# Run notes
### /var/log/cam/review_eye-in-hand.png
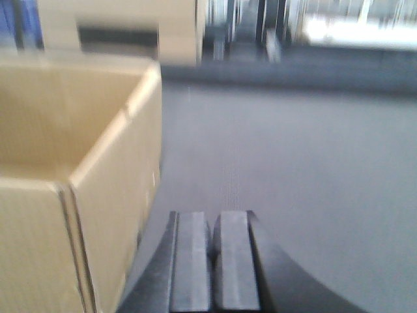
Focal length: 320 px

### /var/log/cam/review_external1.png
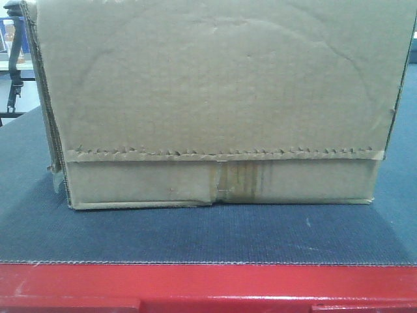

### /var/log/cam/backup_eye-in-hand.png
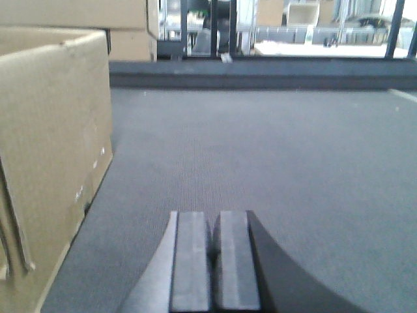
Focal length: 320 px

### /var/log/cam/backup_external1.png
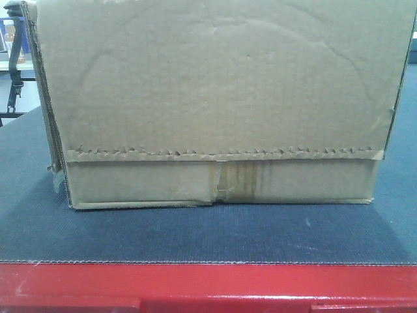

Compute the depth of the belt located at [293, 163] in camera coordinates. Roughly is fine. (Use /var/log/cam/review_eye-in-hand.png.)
About 641 mm.
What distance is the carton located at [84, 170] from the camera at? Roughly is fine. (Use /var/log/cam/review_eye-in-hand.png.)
About 230 mm.
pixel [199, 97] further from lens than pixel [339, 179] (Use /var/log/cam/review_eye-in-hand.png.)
Yes.
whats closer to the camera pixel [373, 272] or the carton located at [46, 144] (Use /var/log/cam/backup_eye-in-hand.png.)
The carton located at [46, 144].
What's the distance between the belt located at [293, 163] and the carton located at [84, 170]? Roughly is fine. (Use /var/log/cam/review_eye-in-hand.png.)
About 486 mm.
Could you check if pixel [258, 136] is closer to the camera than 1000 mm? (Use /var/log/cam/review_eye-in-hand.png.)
Yes.
